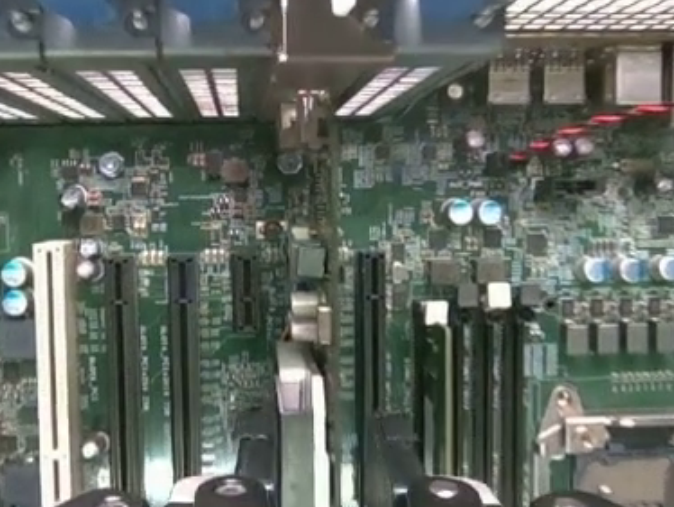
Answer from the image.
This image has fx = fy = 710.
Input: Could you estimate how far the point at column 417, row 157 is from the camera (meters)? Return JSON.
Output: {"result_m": 0.236}
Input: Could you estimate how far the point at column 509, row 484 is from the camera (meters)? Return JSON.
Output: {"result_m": 0.247}
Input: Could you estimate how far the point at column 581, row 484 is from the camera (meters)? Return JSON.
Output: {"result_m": 0.249}
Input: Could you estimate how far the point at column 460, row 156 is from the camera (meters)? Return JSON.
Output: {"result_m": 0.238}
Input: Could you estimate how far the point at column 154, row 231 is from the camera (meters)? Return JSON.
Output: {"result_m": 0.227}
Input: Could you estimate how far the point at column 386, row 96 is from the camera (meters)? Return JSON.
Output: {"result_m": 0.182}
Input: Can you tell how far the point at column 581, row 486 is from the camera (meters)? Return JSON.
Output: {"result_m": 0.249}
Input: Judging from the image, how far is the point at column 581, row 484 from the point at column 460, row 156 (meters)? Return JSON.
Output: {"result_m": 0.119}
